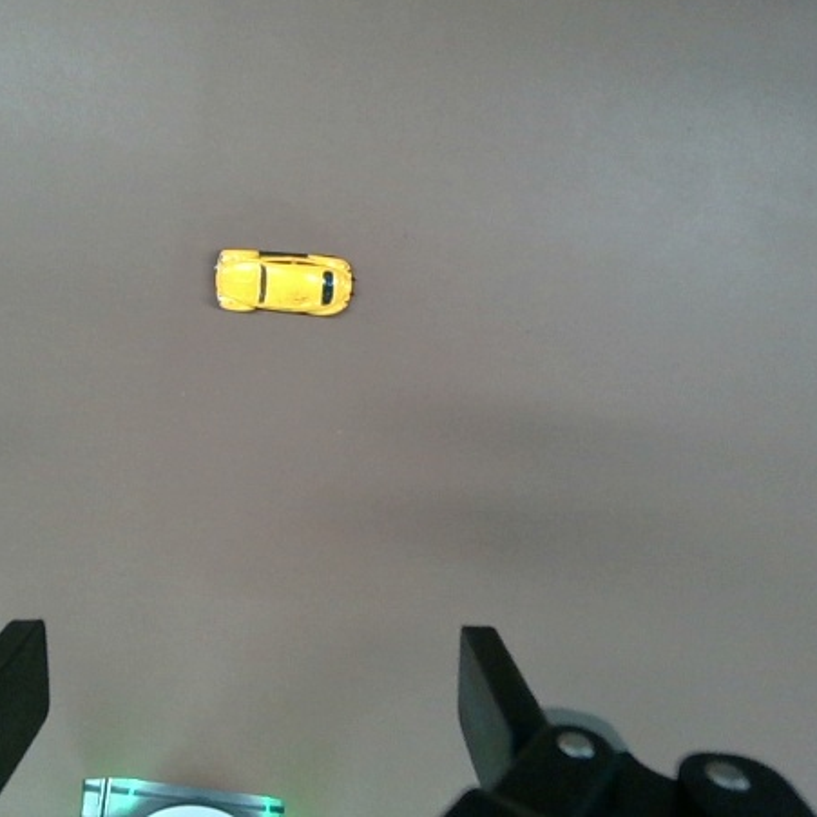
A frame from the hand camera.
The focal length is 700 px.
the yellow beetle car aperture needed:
4.6 centimetres
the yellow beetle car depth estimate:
53.1 centimetres
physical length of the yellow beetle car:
10.4 centimetres
